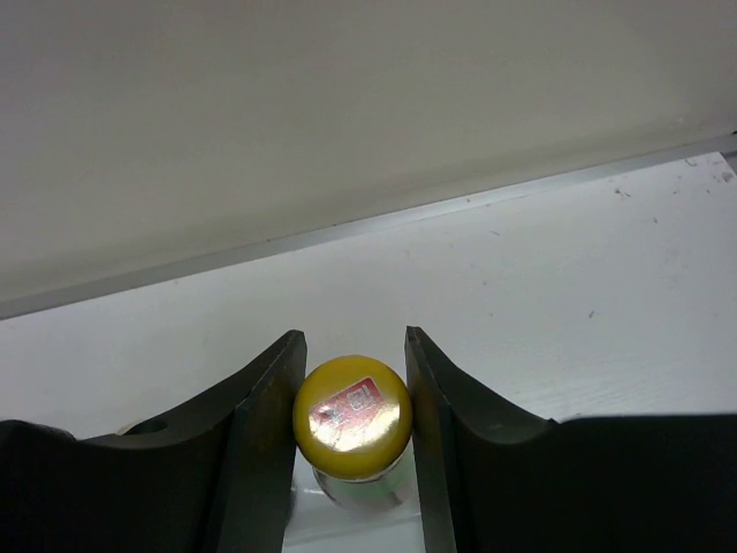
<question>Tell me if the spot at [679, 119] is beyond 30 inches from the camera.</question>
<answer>nope</answer>
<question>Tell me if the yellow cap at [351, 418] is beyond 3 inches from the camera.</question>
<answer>yep</answer>
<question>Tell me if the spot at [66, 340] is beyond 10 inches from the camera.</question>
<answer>yep</answer>
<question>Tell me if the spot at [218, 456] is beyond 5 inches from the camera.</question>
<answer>nope</answer>
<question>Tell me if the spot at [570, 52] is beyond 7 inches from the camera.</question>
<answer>yep</answer>
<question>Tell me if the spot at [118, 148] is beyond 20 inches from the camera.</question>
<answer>nope</answer>
